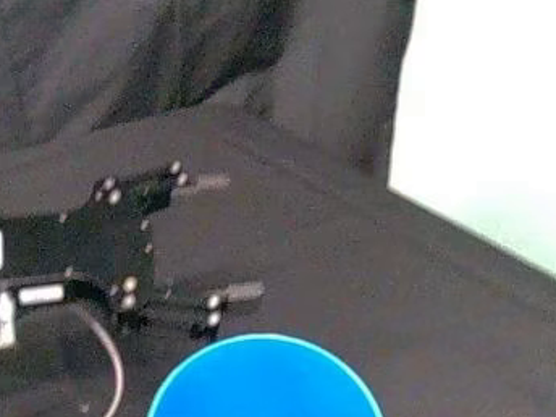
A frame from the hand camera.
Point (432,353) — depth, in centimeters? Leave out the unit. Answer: 43.3
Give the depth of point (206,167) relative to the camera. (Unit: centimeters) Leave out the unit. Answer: 67.9
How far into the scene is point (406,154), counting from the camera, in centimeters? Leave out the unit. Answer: 100.2
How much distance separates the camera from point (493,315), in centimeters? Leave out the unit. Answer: 46.7
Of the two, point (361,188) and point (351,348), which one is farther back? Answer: point (361,188)
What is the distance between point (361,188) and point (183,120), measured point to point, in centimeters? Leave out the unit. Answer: 26.6
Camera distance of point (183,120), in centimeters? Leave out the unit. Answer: 79.2
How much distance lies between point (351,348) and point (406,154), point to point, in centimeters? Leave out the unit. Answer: 61.0
